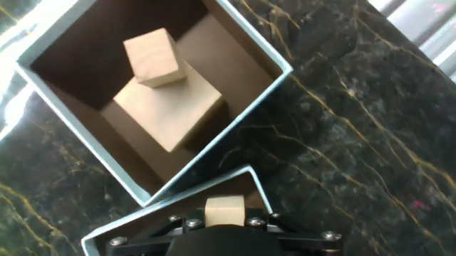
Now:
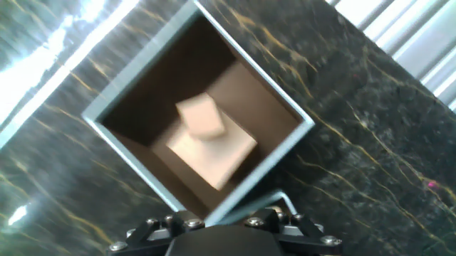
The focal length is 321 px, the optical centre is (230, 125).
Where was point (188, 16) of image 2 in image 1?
out of view
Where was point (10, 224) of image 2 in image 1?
out of view
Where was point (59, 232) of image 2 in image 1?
out of view
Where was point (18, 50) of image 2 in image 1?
out of view
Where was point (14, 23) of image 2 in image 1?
out of view
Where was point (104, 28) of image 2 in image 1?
out of view
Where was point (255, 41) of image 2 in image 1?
out of view
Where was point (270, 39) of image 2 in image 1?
out of view
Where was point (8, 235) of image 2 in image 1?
out of view
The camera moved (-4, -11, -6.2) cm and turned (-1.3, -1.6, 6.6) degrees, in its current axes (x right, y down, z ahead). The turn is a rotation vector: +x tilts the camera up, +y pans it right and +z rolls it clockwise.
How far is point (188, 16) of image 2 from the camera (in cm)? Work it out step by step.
Same point in image 1: out of view, so can't triangulate
Depth by eye ~ 36.8 cm
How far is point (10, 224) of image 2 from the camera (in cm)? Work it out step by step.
Same point in image 1: out of view, so can't triangulate
Depth by eye ~ 38.4 cm
